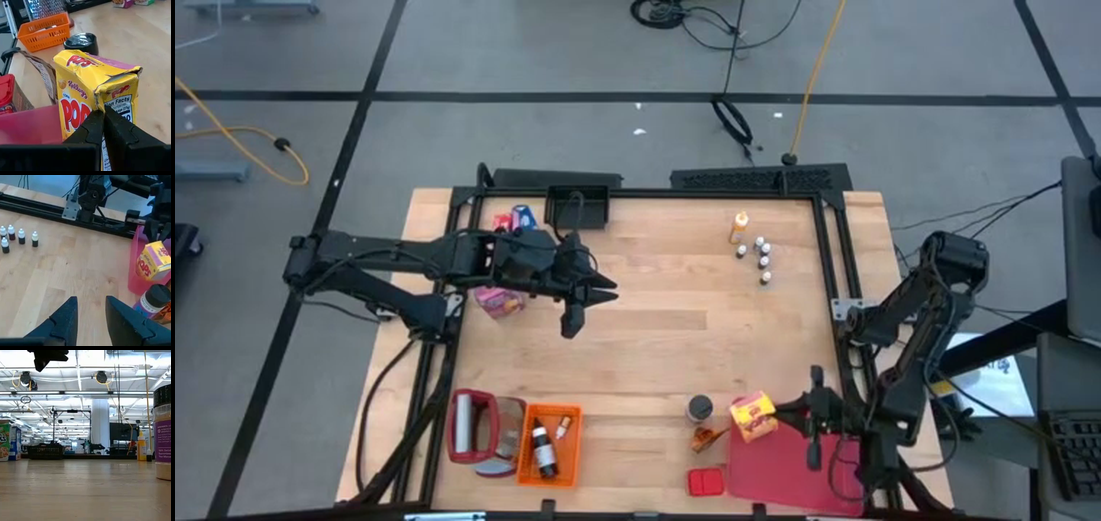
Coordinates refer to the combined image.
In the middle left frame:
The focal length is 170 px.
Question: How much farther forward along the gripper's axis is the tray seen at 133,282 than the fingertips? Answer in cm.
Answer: 30.9 centimeters more.

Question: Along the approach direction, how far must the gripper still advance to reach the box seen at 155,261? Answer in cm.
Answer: Close to 26.9 centimeters.

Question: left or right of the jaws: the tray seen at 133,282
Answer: That's right.

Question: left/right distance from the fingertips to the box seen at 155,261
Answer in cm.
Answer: About 16.7 centimeters right, I think.

